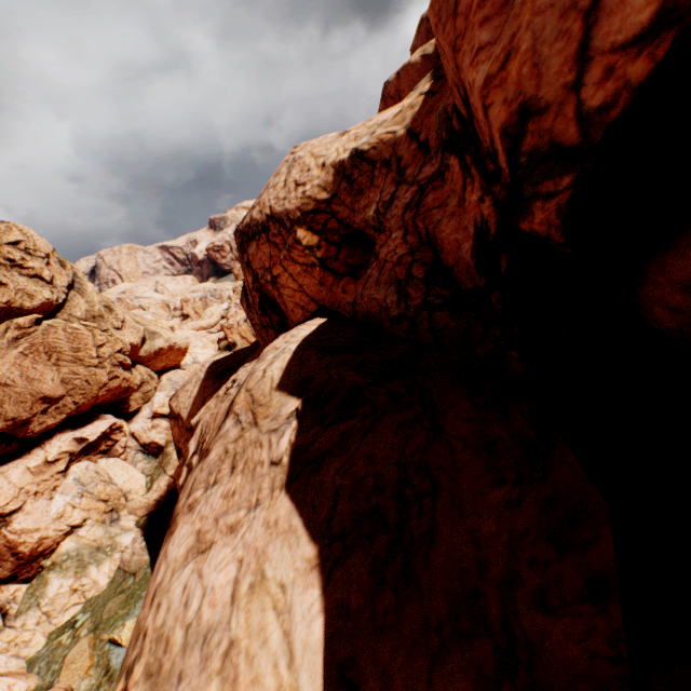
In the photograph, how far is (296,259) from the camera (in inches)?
512

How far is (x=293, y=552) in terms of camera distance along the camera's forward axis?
556cm

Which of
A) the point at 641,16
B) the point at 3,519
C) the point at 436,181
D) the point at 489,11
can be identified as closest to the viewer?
the point at 641,16

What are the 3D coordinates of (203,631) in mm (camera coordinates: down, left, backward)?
(4517, 2246, -5465)

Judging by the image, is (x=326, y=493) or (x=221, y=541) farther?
(x=221, y=541)

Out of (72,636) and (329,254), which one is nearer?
(329,254)

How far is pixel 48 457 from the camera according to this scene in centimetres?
3067

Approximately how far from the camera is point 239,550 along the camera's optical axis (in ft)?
20.3

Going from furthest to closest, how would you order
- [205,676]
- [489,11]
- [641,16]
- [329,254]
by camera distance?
[329,254], [489,11], [205,676], [641,16]

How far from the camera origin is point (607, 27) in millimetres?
4113

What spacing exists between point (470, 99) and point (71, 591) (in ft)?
131

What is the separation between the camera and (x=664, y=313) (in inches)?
239

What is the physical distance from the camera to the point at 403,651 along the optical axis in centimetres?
416

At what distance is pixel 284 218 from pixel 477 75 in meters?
8.84

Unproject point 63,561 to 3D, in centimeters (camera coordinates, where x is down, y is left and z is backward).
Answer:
(1778, 2319, -2838)

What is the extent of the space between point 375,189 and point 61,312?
4070cm

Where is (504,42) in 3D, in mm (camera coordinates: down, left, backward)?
(-4355, -2290, -4969)

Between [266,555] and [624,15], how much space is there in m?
8.70

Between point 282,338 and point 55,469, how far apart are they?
32.9 m

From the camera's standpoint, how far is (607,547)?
4.04 m

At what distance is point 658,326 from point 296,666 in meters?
7.99

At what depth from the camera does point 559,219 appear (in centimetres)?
611

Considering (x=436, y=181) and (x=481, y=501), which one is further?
(x=436, y=181)
